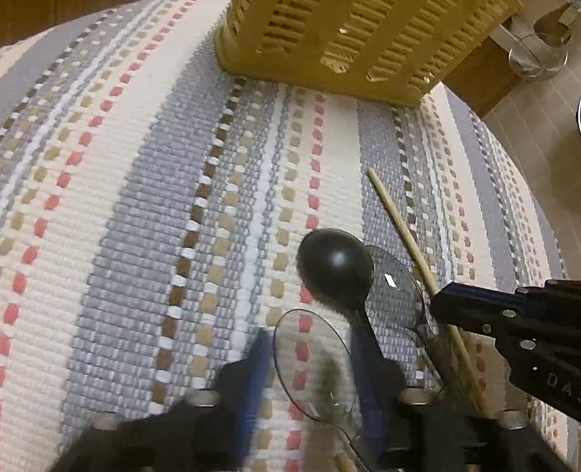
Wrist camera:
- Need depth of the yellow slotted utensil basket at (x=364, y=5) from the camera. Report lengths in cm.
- 16.3 centimeters
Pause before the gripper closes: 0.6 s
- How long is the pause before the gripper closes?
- 0.6 s
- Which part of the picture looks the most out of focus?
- The dark shapes along the bottom edge
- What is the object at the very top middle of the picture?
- A yellow plastic basket
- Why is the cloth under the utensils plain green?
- It isn't plain green; it's a woven cloth with grey, cream, red, tan and brown patterning.
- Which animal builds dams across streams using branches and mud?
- The beaver
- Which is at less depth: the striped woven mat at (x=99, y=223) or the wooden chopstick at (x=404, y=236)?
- the striped woven mat
